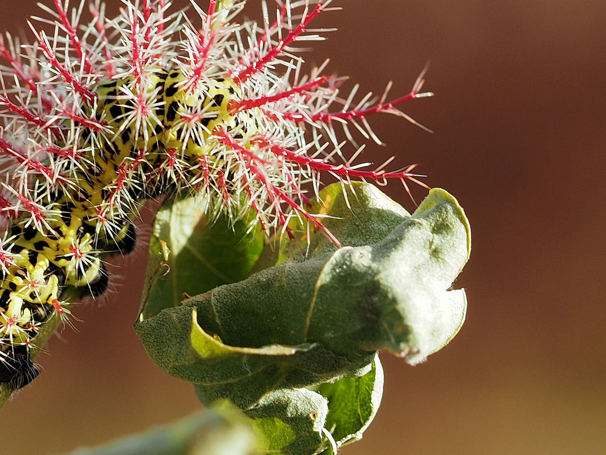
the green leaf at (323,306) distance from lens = 9.6 centimeters
